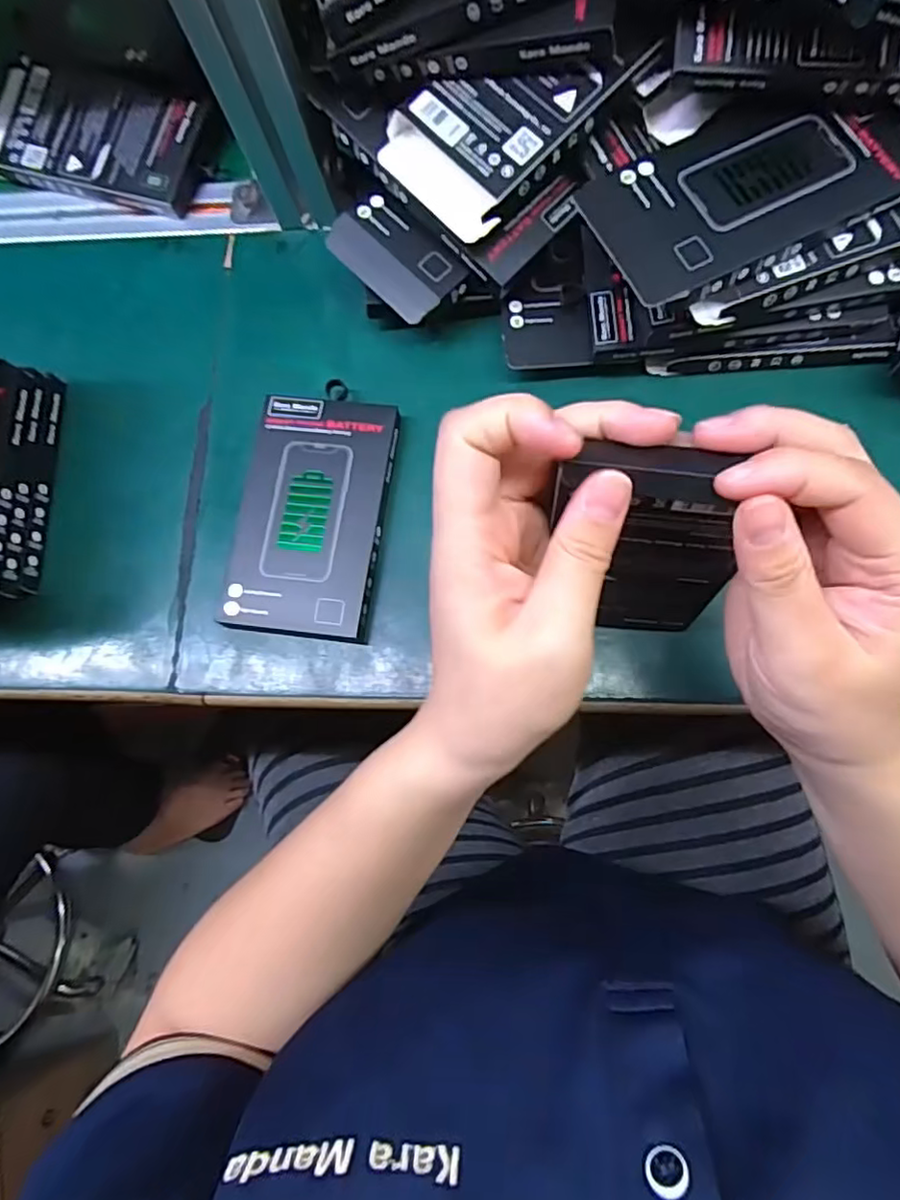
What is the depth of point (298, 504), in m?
0.329
